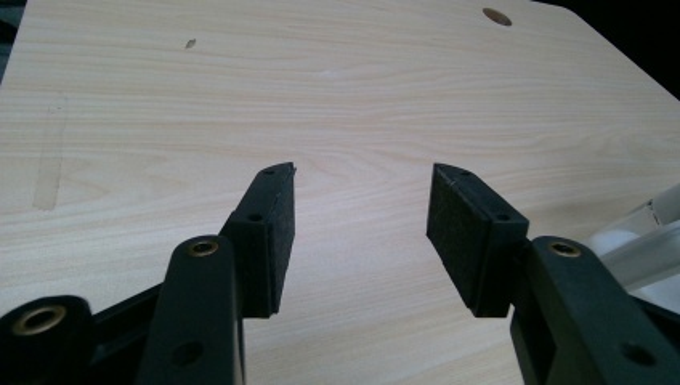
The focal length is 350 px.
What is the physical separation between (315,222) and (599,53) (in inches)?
23.86

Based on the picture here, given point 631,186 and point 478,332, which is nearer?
point 478,332

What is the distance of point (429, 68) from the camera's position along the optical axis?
37.2 centimetres

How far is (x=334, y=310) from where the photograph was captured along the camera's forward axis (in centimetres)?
18.9

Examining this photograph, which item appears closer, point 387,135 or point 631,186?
point 387,135

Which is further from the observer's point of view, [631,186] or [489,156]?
[631,186]

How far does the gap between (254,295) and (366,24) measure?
1.237ft

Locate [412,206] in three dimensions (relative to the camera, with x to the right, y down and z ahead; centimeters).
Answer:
(5.2, 1.0, 25.0)

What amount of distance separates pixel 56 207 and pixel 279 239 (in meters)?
0.159

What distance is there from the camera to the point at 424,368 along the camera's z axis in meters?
0.185

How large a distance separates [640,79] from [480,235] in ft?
2.173

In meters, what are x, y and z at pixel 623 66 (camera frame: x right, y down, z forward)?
(0.454, -0.203, 0.554)

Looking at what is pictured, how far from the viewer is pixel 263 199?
0.091 meters

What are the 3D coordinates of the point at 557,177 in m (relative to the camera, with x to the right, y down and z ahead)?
(0.202, -0.015, 0.321)

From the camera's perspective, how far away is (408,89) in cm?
33.8

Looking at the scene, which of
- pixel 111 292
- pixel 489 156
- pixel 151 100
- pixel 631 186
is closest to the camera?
pixel 111 292

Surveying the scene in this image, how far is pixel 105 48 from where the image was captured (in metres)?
0.257

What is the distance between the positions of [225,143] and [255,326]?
0.123 metres

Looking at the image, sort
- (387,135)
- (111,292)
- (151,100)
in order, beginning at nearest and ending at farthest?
(111,292) → (151,100) → (387,135)

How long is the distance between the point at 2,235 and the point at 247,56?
0.207m

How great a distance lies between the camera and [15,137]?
19.7 cm

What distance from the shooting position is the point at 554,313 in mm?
61

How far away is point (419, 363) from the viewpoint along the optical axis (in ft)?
0.608
